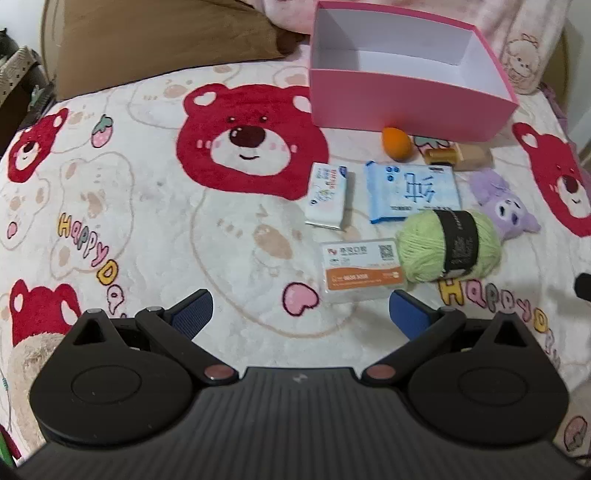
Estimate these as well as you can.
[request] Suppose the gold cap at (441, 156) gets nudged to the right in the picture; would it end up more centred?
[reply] no
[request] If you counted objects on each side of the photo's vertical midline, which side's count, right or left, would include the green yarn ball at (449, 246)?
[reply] right
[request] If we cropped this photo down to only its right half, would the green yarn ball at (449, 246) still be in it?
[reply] yes
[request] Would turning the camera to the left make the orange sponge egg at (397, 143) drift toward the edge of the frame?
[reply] yes
